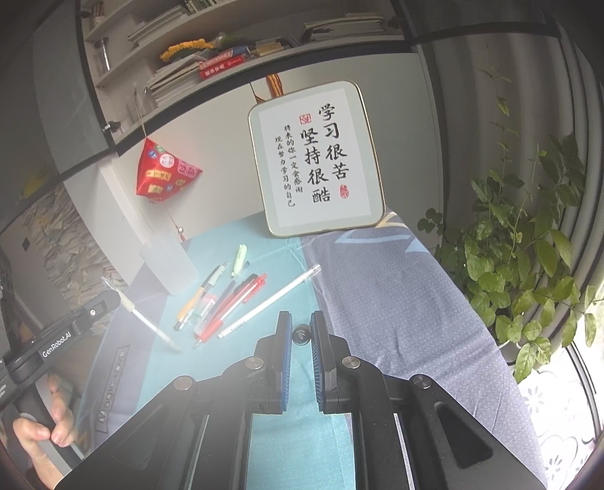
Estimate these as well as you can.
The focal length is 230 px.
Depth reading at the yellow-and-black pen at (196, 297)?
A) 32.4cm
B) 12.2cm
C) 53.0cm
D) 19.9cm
A
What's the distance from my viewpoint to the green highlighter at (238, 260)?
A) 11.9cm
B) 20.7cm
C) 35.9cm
C
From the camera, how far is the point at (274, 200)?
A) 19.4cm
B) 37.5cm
B
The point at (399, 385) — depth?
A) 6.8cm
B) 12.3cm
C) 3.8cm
A
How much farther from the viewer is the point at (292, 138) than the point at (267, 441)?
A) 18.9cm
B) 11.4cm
A
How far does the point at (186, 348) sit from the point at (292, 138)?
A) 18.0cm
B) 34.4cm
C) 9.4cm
B
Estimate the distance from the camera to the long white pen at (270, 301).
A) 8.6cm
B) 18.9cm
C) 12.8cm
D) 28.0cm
D
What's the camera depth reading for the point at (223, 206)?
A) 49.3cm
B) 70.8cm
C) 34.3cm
B
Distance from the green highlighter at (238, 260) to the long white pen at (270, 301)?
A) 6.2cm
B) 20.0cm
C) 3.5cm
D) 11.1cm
D
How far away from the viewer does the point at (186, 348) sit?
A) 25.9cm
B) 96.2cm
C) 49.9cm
A
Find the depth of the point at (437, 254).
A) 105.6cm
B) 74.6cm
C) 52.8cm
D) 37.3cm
C
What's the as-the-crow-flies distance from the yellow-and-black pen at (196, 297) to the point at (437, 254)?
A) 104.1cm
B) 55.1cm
B
